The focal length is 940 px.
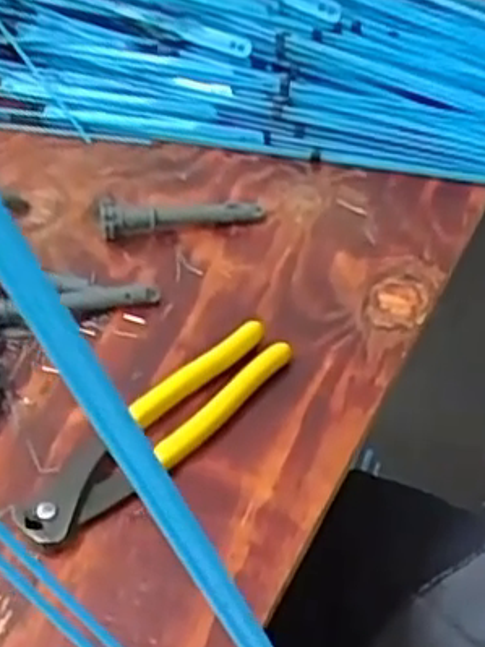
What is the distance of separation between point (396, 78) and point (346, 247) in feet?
0.403

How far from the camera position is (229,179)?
603mm

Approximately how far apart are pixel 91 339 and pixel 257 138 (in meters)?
0.185

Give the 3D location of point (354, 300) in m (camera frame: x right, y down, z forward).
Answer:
(0.062, -0.011, 0.535)

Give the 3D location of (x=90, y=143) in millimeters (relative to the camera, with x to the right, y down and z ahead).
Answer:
(-97, -112, 623)

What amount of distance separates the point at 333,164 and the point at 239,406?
0.208 meters

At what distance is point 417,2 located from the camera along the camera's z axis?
65.6 cm

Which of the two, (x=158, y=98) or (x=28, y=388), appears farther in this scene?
(x=158, y=98)

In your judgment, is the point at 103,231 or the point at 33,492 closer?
the point at 33,492

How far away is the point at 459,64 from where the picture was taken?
618mm

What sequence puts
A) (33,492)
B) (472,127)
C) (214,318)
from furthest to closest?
(472,127), (214,318), (33,492)

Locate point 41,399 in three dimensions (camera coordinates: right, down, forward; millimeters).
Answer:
(-104, 40, 486)

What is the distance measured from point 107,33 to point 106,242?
6.55 inches

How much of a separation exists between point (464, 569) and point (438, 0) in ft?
1.193

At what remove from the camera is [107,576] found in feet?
1.362

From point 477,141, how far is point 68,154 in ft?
0.830

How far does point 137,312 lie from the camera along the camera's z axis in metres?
0.529

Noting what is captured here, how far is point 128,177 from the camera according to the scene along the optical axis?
1.993ft

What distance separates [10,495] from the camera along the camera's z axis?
0.447 m

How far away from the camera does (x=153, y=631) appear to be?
0.400 m

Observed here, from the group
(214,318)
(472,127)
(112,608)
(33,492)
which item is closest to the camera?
(112,608)

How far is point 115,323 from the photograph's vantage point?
523 mm

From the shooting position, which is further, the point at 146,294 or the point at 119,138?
the point at 119,138
